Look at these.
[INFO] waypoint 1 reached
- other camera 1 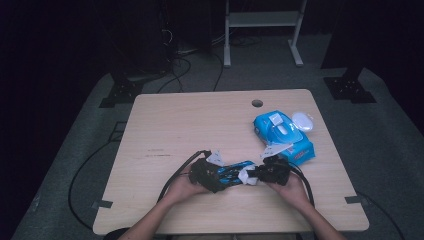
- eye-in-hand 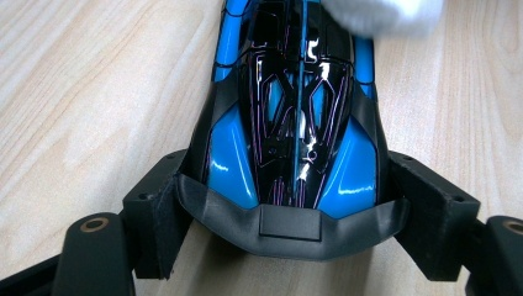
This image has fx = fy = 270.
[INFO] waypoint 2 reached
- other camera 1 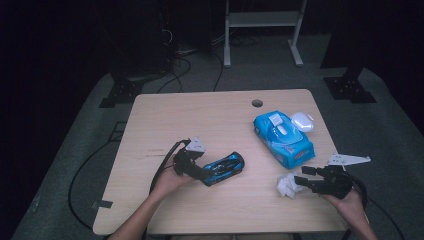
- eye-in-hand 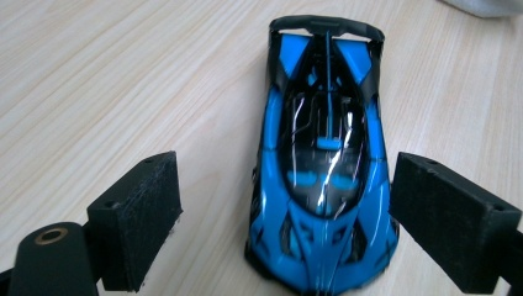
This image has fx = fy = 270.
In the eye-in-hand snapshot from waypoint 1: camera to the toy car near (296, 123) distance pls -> 7.6cm
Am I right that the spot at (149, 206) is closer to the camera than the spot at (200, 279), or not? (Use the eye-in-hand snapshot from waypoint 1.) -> Yes
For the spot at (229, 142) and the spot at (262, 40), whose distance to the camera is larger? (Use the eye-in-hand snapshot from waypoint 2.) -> The spot at (262, 40)
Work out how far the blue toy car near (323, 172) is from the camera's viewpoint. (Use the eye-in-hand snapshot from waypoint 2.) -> 12.7cm
